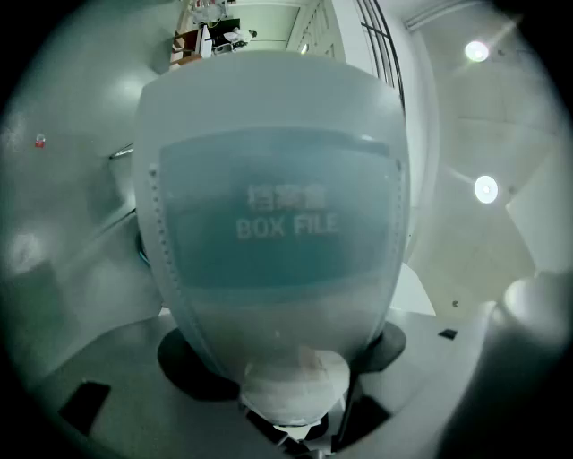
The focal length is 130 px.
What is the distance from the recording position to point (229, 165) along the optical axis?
43 mm

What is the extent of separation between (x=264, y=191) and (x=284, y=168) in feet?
0.035

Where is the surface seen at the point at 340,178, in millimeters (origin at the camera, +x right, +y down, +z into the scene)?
(21, -21, 49)

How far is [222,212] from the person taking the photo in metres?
0.046

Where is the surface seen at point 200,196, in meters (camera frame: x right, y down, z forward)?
(-0.031, -0.013, 0.044)

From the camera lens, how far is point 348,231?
5.4 cm

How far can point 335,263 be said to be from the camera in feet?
0.183

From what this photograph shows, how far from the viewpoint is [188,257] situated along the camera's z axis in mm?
49

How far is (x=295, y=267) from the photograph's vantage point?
0.054 metres

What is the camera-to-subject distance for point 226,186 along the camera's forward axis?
0.045 meters

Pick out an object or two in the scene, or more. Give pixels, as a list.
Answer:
- box file (277, 223)

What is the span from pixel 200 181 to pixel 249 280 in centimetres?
4.3

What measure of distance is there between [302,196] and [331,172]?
0.050 feet

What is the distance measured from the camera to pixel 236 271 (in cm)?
5.2

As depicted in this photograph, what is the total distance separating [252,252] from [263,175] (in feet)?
0.094
